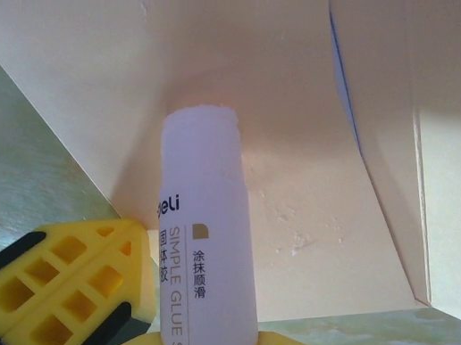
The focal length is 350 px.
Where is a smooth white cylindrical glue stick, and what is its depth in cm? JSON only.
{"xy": [209, 325], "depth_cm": 7.8}
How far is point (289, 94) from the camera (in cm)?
9.7
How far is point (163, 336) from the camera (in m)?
0.083
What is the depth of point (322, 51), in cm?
8.8
